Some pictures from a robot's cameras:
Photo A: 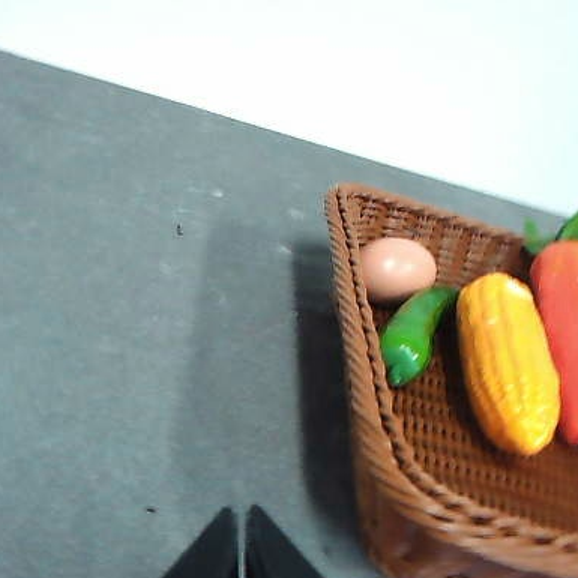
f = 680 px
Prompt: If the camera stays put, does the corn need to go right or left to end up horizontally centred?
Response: left

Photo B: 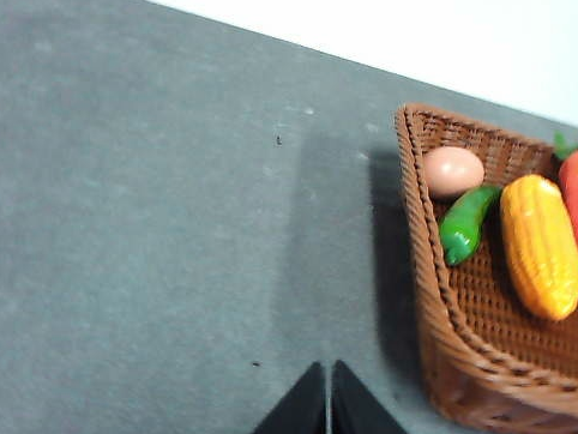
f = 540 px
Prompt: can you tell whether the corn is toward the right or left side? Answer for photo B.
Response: right

